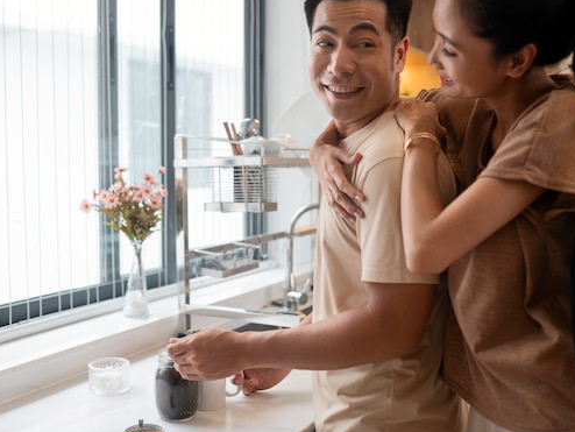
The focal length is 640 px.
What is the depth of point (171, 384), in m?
1.322
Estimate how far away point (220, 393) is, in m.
1.374
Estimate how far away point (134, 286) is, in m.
1.943
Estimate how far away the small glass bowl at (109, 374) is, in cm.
149.1
